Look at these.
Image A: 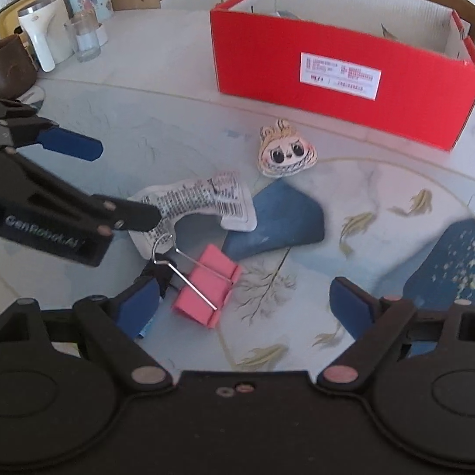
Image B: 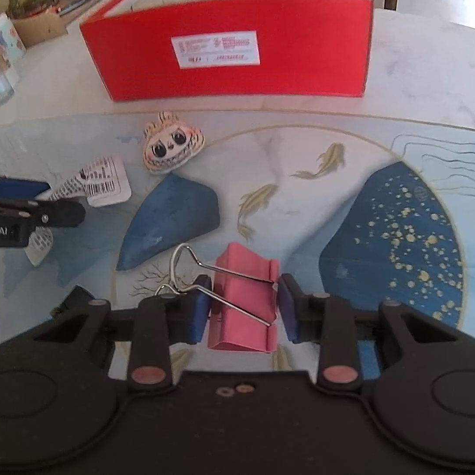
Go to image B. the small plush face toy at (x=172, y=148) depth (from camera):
9.9 inches
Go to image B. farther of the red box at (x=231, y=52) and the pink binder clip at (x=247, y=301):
the red box
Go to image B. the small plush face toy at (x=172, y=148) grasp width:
1.9 inches
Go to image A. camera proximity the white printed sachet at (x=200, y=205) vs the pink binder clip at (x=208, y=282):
the pink binder clip
